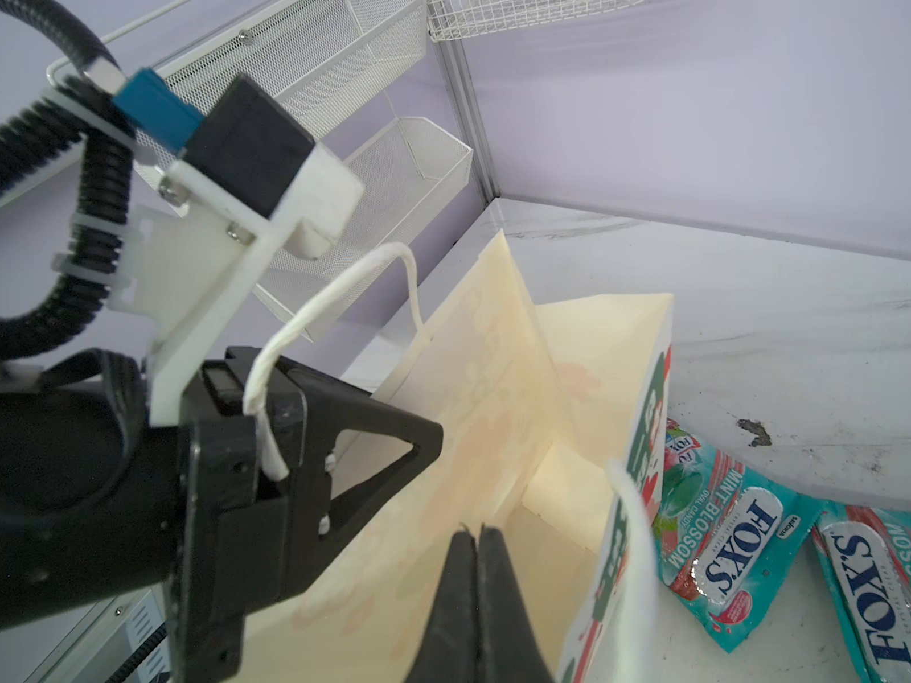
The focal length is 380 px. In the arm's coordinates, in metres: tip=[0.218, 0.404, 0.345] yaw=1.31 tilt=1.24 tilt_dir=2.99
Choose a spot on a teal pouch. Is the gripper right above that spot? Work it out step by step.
Teal pouch: at (732, 525)
Going straight down, the gripper lands at: (596, 664)
Offset right in the image ≈ 0.132 m
Offset up in the image ≈ 0.079 m
Image right, in the arm's axes = (cos(yaw), sin(yaw)) = (cos(1.31), sin(1.31)) = (0.258, 0.966)
Image up, in the arm's axes = (-sin(yaw), cos(yaw)) = (-0.966, 0.258)
Move = offset right * image right + offset up * image up = 0.132 * (0.258, 0.966) + 0.079 * (-0.966, 0.258) = (-0.042, 0.148) m
New position = tip + move = (0.218, 0.404) + (-0.042, 0.148) = (0.176, 0.552) m
Distance to move = sqrt((-0.042)^2 + 0.148^2) = 0.154 m
Lined up (within 0.02 m)? 0.154 >= 0.02, so no
